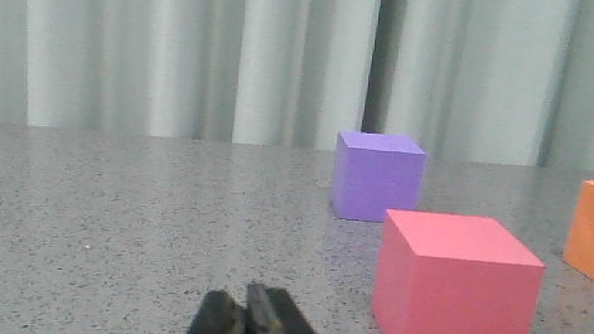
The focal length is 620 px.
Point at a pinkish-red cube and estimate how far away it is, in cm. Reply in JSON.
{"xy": [457, 281], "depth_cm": 28.7}
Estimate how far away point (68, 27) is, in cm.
68.3
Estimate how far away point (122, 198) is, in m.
0.50
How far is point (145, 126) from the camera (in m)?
0.72
